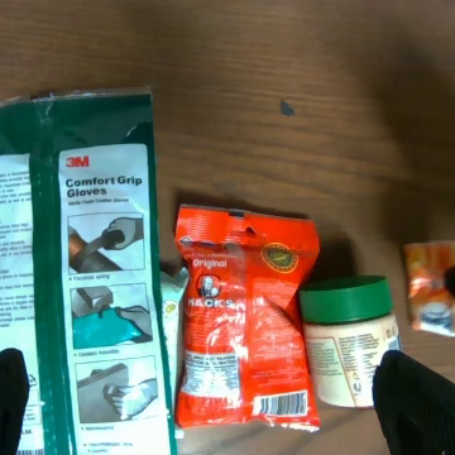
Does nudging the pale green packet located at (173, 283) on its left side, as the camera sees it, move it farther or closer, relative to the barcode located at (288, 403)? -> Closer.
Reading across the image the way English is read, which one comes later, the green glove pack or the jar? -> The jar.
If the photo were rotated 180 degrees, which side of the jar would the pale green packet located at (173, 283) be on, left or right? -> Right.
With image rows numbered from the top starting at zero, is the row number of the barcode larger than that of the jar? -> Yes.
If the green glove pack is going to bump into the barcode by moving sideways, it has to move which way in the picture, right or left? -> Right.
